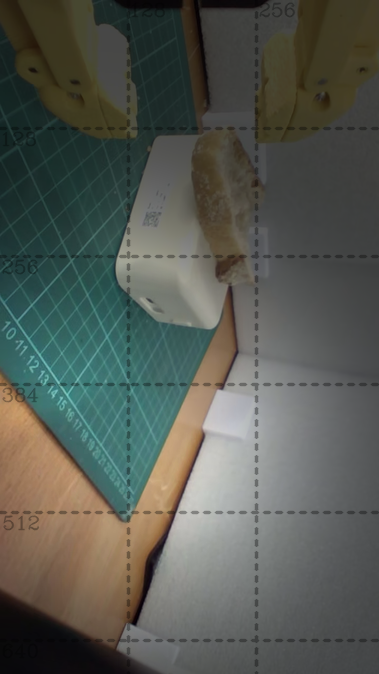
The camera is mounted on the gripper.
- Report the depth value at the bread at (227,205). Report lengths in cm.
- 27.6cm
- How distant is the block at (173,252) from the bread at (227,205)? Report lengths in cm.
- 5.2cm
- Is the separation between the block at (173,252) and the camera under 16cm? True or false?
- false
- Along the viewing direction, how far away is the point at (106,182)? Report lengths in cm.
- 28.7cm
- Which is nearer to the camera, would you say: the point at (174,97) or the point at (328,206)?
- the point at (174,97)
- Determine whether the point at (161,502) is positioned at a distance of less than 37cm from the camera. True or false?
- false
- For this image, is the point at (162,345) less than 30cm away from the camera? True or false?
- false
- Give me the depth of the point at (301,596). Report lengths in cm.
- 46.2cm
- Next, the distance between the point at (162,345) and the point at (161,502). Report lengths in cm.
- 22.0cm
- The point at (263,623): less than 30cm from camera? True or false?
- false
